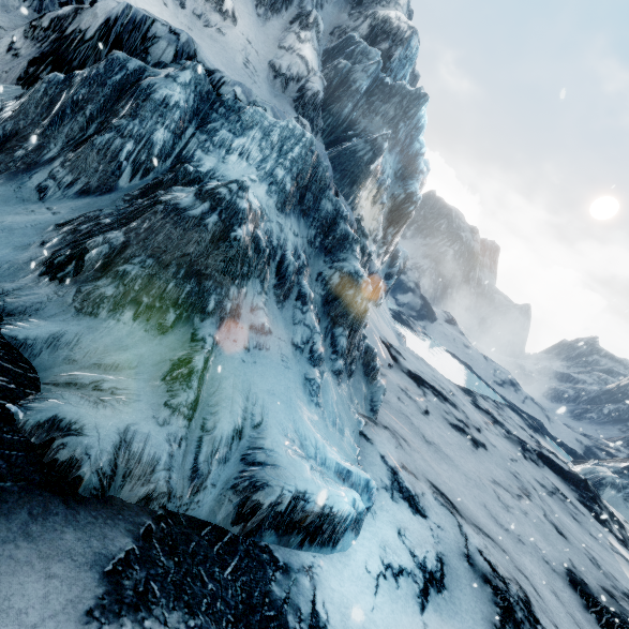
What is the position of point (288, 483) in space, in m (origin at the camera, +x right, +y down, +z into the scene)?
(-0.35, 2.30, 4.70)

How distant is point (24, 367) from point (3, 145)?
482cm

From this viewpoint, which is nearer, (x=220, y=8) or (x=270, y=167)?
(x=270, y=167)

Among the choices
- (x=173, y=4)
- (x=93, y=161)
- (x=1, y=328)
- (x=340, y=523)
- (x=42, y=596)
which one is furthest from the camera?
(x=173, y=4)

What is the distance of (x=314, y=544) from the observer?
494cm

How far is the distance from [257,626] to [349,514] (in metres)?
2.13

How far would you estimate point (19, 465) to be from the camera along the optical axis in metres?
3.18

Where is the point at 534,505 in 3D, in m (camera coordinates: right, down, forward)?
(8.22, 7.13, 12.99)

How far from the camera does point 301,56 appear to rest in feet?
64.9

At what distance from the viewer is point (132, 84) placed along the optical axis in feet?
22.7

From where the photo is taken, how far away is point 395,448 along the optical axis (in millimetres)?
9167

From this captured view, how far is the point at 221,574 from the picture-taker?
3.59 metres

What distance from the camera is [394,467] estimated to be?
814 centimetres

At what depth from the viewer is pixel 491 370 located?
5078 centimetres

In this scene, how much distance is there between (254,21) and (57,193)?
59.1ft

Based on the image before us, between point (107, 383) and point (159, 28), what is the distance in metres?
8.01

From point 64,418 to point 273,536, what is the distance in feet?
9.83

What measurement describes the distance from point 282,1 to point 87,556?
87.1 ft

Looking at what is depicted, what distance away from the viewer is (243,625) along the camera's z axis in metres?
3.24

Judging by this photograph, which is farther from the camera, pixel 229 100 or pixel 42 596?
pixel 229 100

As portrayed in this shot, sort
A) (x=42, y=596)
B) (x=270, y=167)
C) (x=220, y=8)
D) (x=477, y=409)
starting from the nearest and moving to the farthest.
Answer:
(x=42, y=596), (x=270, y=167), (x=220, y=8), (x=477, y=409)

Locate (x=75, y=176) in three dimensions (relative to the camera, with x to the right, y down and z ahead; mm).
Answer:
(-4449, -2573, 6318)
